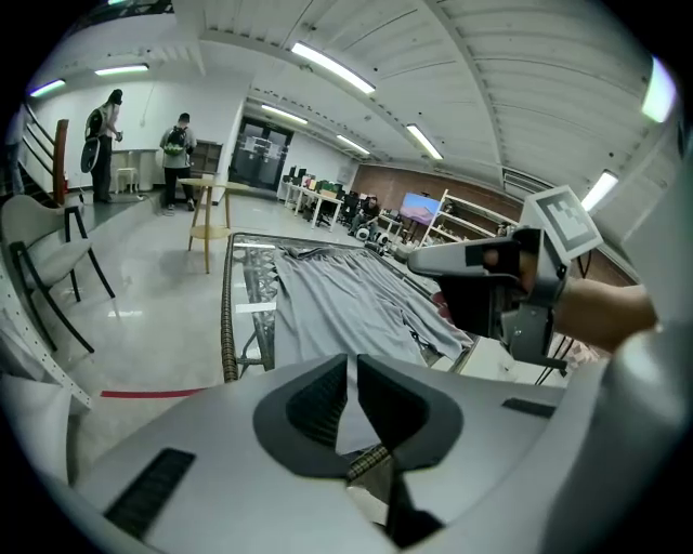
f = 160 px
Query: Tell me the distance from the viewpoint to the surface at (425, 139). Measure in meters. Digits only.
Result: 2.38
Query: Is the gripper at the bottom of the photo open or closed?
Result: The gripper is closed or nearly closed, with its two black fingertips almost touching.
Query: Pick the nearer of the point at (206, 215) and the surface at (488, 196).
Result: point at (206, 215)
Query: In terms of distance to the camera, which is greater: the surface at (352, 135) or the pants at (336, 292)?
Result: surface at (352, 135)
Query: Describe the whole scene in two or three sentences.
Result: A wide-angle view shows a large white room with a metal ceiling and long strip lights. A grey garment is spread over a table in front of the gripper, and a hand on the right holds another device with a black-and-white square marker on it. In the background there are a few people, a chair, a small round wooden piece of furniture, desks and a lit screen.
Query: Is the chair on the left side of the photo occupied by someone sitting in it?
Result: No, the chair on the left is empty.
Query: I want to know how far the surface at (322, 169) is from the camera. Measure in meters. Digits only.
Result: 5.21
